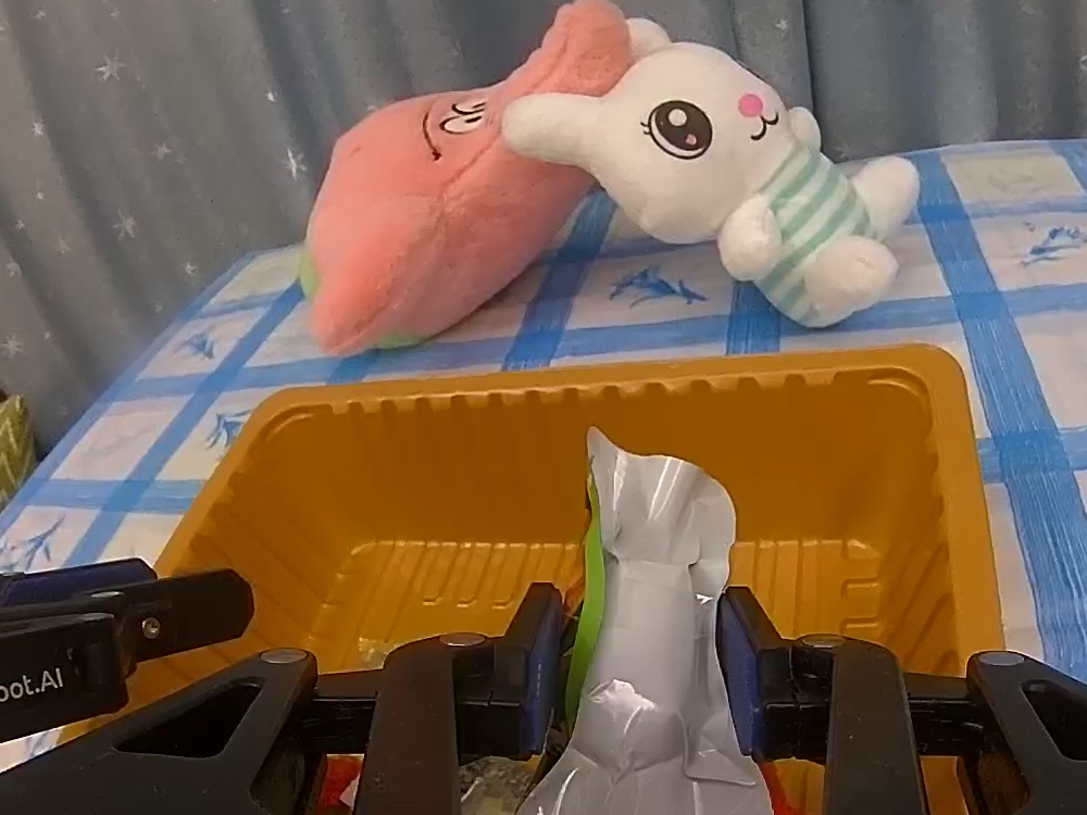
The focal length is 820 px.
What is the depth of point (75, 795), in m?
0.053
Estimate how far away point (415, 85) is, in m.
0.634
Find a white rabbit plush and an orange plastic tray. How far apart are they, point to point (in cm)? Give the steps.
White rabbit plush: at (692, 141), depth ≈ 33.9 cm
Orange plastic tray: at (384, 514), depth ≈ 32.3 cm
Gap in the image plane ≈ 20.5 cm
Depth gap = 33.9 - 32.3 = 1.6 cm
Distance = √(gap in the image plane² + depth gap²) = √(20.5² + 1.6²) = 20.6 cm
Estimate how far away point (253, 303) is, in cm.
58.5
